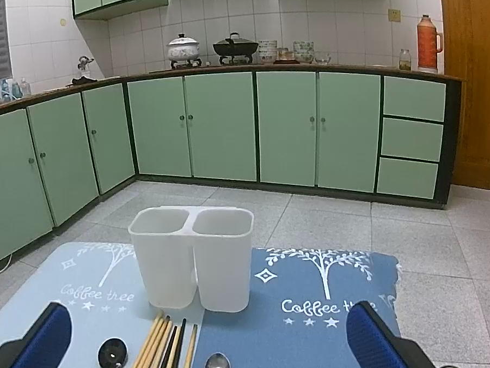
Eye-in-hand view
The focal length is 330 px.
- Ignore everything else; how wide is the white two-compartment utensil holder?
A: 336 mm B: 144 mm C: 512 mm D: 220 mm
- B: 144 mm
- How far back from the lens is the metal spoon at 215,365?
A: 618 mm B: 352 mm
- B: 352 mm
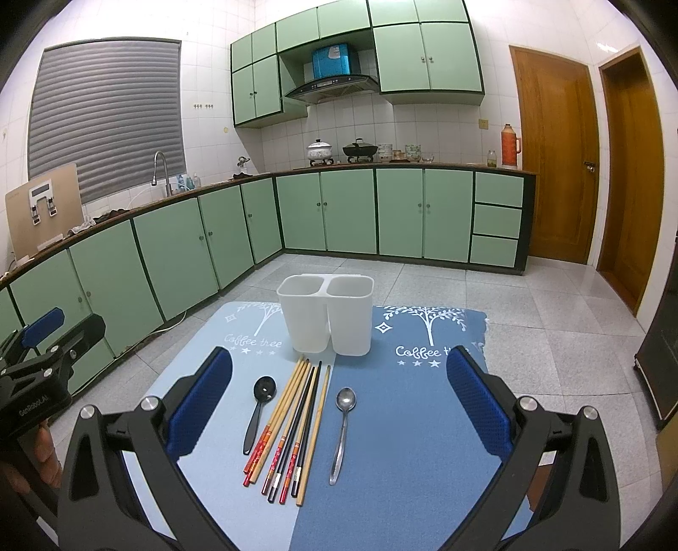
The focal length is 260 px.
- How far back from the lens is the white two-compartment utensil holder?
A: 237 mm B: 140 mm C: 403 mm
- C: 403 mm
